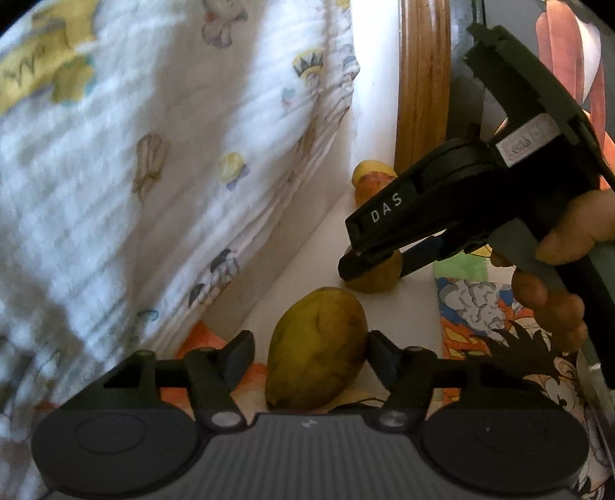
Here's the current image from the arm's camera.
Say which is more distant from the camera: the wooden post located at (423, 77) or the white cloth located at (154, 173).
The wooden post
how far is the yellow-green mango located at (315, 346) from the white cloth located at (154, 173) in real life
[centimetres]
9.1 centimetres
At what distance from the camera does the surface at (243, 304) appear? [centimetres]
18.9 centimetres
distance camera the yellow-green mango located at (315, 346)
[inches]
4.6 inches
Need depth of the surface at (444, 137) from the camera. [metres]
0.353 metres
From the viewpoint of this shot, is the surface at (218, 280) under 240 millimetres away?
Yes
